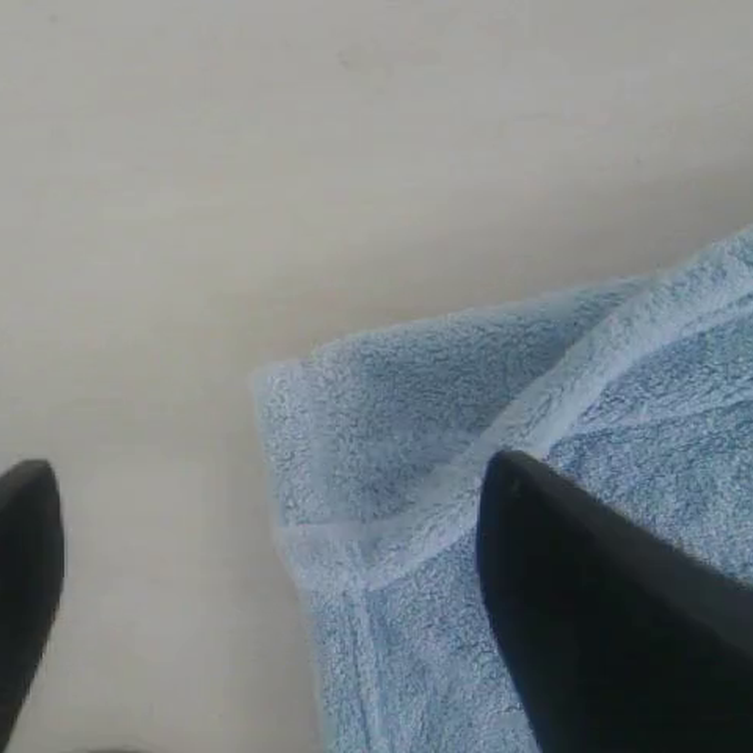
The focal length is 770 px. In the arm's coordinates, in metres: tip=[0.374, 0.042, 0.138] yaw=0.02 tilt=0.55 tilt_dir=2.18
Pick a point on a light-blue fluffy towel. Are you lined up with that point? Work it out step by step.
Light-blue fluffy towel: pixel (637, 383)
Where the gripper would land: (417, 472)
Gap right in the image ≈ 0.069 m
Gap up in the image ≈ 0.030 m
Image right, in the arm's axes = (cos(yaw), sin(yaw)) = (cos(0.02), sin(0.02)) = (1.000, 0.020)
Image up, in the arm's axes = (-sin(yaw), cos(yaw)) = (-0.020, 1.000)
Move = gap right × image right + gap up × image up = 0.069 × (1.000, 0.020) + 0.030 × (-0.020, 1.000) = (0.068, 0.031) m
New position = tip + move = (0.374, 0.042) + (0.068, 0.031) = (0.442, 0.073) m
Length of the move = √(0.068² + 0.031²) = 0.075 m
Lined up (within 0.02 m)? 0.075 ≥ 0.02, so no
